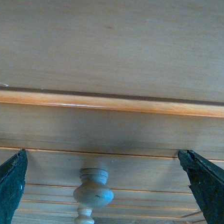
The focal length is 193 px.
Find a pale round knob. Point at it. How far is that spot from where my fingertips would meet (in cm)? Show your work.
Where the fingertips would meet: at (102, 153), depth ≈ 10.0 cm
Pale round knob: at (94, 192), depth ≈ 11.1 cm
Forward = object depth − fingertip depth = 11.1 − 10.0 = 1.1 cm
Right of the fingertips ≈ -0.4 cm
Down from the fingertips ≈ 2.5 cm
Total distance = √(forward² + right² + down²) = √(1.1² + (-0.4)² + 2.5²) = 2.8 cm
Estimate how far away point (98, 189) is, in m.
0.112
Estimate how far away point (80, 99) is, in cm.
7.0
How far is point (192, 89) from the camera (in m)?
0.066
